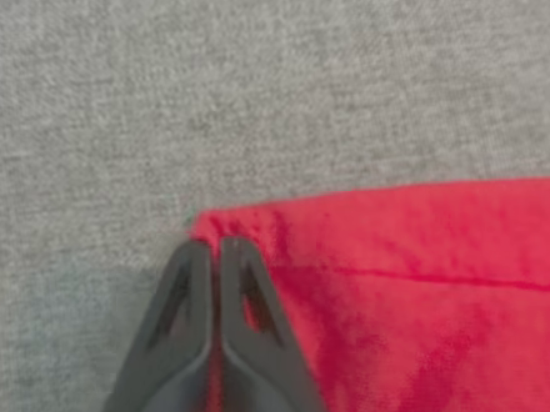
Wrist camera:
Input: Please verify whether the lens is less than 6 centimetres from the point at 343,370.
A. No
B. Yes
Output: A
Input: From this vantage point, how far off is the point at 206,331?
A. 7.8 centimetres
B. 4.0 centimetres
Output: A
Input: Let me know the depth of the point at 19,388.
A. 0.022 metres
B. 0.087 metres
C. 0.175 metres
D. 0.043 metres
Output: B
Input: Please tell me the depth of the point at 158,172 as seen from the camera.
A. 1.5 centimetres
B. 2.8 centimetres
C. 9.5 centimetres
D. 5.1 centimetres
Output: C
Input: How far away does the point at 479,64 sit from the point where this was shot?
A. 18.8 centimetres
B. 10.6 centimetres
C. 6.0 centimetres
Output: B
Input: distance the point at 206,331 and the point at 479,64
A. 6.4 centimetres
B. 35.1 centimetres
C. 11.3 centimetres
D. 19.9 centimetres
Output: A
